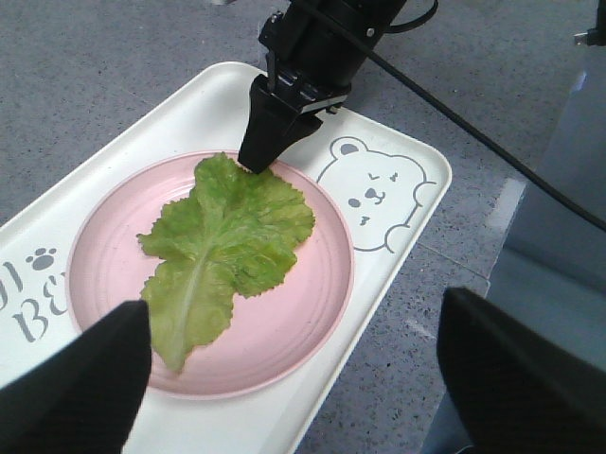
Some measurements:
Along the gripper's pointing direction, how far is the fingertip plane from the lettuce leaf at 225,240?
That'd be 205 millimeters.
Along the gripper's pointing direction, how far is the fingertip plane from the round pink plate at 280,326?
That'd be 173 millimeters.
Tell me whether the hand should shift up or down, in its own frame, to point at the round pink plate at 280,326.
You'd move down.
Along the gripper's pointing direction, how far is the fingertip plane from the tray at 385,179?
That'd be 291 millimeters.
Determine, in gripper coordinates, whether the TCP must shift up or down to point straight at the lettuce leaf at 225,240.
Move the gripper down.
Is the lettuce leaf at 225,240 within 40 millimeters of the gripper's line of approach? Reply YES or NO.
NO
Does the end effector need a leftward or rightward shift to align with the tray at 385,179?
Confirmed: right.
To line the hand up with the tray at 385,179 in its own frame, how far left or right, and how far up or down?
The gripper should go 87 millimeters to the right and 57 millimeters down.
